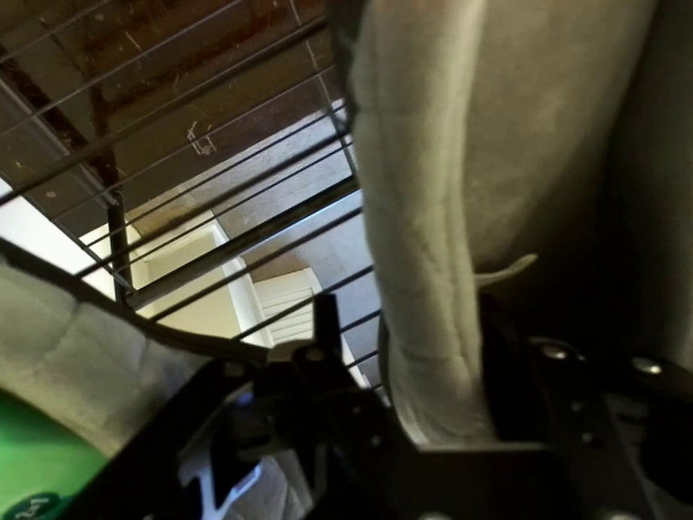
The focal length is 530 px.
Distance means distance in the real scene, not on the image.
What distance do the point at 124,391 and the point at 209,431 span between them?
2.7cm

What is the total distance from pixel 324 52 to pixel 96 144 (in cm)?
21.6

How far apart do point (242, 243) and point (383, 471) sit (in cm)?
32.8

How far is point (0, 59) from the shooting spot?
37.1cm

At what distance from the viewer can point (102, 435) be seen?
109 millimetres

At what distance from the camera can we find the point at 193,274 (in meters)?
0.394

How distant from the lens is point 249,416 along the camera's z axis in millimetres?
114

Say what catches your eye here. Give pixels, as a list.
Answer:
- slop (421, 217)

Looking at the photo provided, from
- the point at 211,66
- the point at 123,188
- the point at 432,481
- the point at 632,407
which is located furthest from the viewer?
the point at 123,188

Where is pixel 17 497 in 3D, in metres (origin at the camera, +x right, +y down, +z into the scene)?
(-0.074, 0.053, 0.114)

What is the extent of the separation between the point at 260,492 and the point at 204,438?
0.169 feet

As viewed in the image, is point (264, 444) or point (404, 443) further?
point (264, 444)

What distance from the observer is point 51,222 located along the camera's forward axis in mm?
486

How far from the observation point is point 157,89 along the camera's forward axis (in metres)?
0.439

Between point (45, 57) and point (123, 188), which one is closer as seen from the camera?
point (45, 57)

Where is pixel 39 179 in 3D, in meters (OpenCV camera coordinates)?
(-0.271, -0.071, 0.450)

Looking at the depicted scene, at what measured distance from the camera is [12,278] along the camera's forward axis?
0.328 ft

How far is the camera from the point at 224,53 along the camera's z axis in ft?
1.435
